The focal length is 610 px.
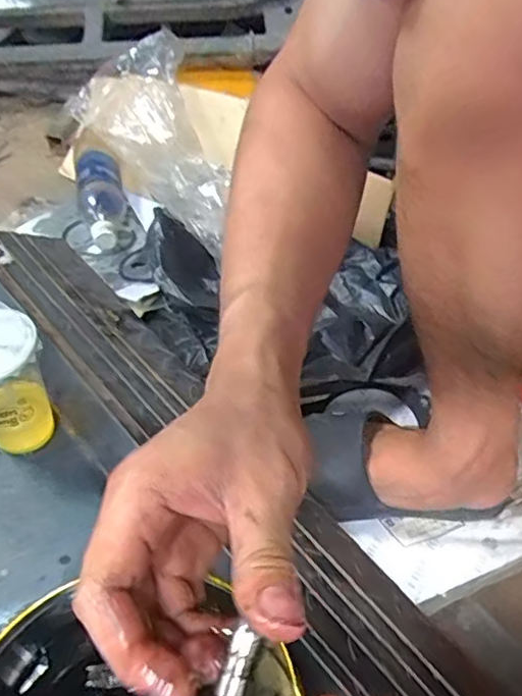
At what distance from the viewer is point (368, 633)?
15.29 inches

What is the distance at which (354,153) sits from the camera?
39.2 cm

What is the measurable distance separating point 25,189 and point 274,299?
85.7 cm

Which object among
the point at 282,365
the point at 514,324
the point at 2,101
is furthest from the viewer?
the point at 2,101

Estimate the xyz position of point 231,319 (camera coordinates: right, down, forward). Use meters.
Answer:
(-0.014, -0.012, 0.300)

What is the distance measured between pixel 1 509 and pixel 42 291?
0.223m

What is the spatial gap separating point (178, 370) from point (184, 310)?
10.4cm

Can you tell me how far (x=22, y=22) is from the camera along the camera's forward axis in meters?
1.194

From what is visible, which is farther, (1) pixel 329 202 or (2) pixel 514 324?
(1) pixel 329 202

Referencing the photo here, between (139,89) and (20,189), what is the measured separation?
11.40 inches

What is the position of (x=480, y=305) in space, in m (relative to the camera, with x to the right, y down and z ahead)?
(0.121, -0.022, 0.339)

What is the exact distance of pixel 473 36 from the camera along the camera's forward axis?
25.0cm

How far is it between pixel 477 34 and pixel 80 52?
3.288ft

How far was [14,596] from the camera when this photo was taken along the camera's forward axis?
0.507 meters

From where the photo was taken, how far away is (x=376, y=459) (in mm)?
523

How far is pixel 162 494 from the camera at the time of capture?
21.9 cm

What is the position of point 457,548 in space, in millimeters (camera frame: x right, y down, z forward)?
(180, 185, 541)

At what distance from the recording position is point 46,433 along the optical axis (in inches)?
24.53

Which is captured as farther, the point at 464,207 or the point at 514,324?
the point at 514,324

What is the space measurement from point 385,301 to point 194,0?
27.23 inches

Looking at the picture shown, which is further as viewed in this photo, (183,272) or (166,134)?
(166,134)

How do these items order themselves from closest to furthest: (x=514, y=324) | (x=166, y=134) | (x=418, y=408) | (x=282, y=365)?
(x=282, y=365) → (x=514, y=324) → (x=418, y=408) → (x=166, y=134)

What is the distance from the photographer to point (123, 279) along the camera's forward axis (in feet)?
2.484
